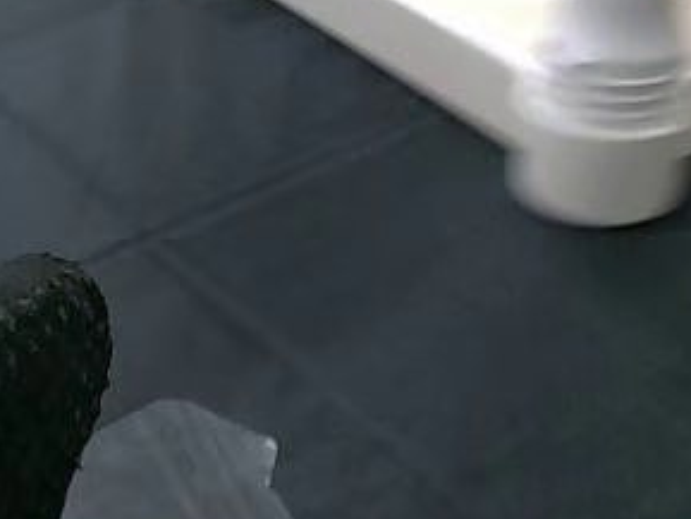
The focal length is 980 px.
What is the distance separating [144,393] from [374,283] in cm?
7.0

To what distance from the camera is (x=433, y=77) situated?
342 millimetres

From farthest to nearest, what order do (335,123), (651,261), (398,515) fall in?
(335,123)
(651,261)
(398,515)

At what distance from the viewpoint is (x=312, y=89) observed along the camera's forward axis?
0.363 metres

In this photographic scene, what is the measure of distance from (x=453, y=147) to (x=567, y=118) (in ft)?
0.200

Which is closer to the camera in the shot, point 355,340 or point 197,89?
point 355,340

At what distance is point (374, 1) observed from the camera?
0.357 m

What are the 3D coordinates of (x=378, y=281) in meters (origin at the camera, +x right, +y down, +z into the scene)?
(0.009, 0.006, 0.269)

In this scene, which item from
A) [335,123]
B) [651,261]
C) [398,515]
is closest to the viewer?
[398,515]

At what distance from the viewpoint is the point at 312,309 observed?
0.856 ft

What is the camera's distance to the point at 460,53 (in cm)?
32.3

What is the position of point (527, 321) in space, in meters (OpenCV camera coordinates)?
(0.048, 0.016, 0.253)

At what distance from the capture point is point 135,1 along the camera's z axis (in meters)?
0.433

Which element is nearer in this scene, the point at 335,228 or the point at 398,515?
the point at 398,515

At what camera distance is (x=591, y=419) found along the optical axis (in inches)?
8.88

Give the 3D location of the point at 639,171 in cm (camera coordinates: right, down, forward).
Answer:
(8.4, -2.5, 27.3)

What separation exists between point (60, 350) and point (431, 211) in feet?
0.712

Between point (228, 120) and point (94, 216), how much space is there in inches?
2.73

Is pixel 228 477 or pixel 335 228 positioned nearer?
pixel 228 477

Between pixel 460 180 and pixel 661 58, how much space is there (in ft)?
0.243

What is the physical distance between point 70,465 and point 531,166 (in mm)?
221

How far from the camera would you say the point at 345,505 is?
208mm

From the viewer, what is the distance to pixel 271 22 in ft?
1.357
